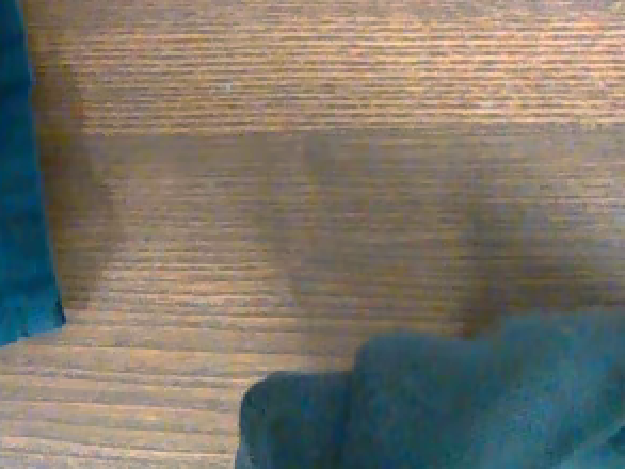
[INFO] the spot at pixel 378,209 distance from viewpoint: 222 mm
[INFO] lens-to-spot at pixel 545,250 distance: 217 mm
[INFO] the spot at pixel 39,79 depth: 236 mm
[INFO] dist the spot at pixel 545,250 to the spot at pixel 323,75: 90 mm
